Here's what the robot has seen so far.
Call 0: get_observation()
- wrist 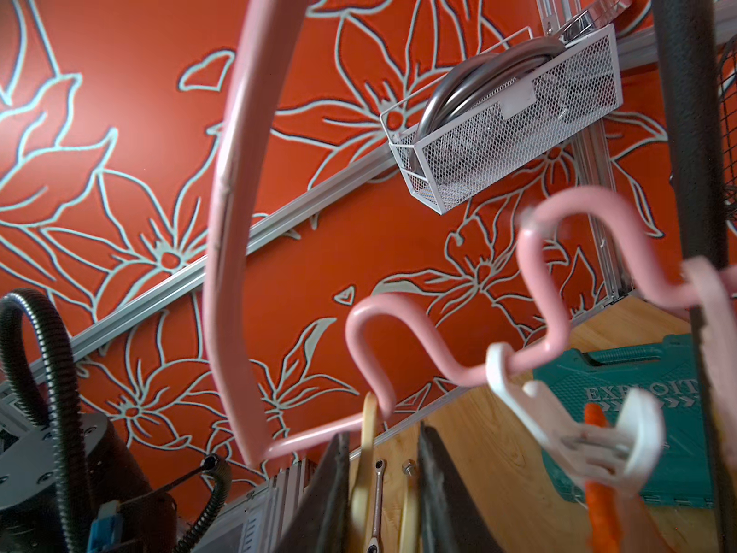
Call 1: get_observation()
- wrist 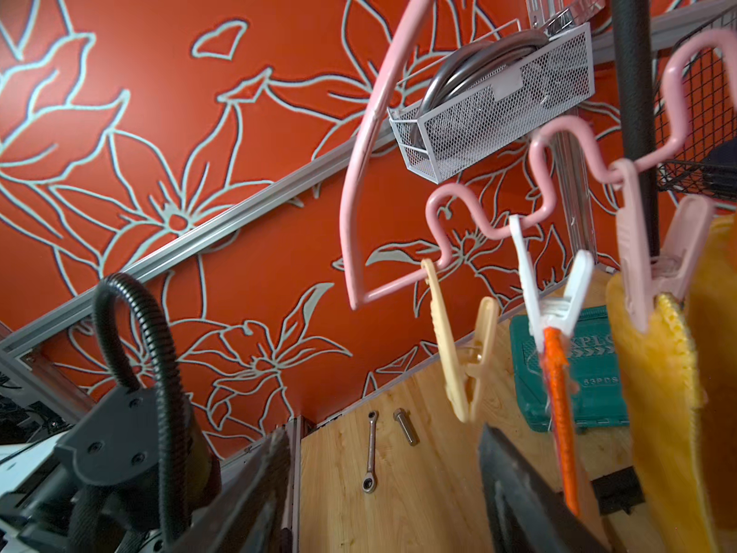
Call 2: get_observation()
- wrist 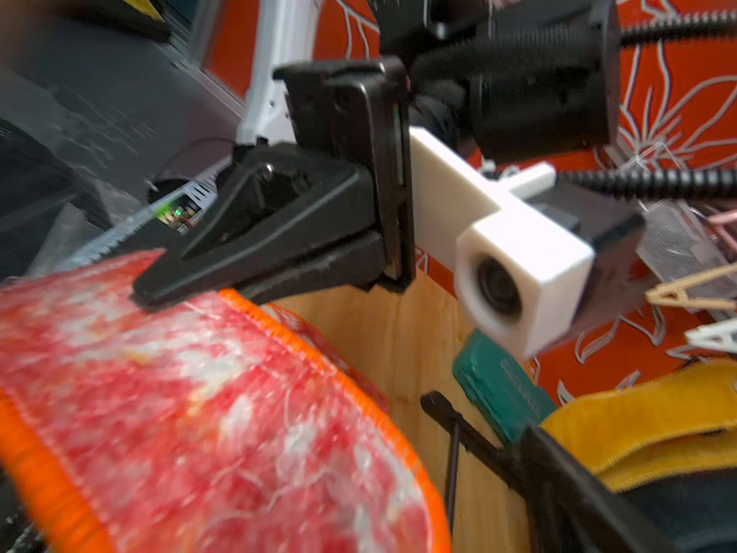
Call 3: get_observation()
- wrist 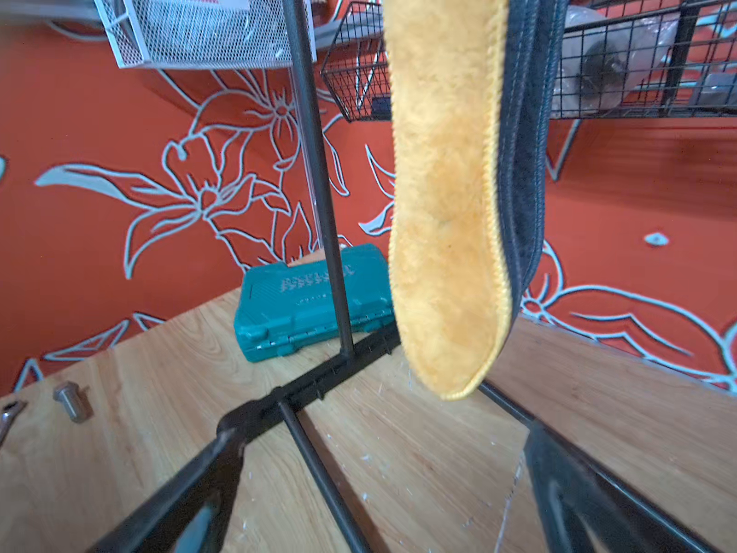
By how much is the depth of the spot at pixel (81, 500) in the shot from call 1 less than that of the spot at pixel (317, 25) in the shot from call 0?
24.6 cm
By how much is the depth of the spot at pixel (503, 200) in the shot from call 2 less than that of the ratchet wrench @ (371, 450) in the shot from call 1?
45.4 cm
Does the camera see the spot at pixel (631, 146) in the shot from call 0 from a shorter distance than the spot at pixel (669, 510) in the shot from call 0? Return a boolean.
false
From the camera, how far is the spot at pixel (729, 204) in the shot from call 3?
about 28.7 cm
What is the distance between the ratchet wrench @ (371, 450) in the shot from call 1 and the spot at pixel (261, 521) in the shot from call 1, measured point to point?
about 52.6 cm
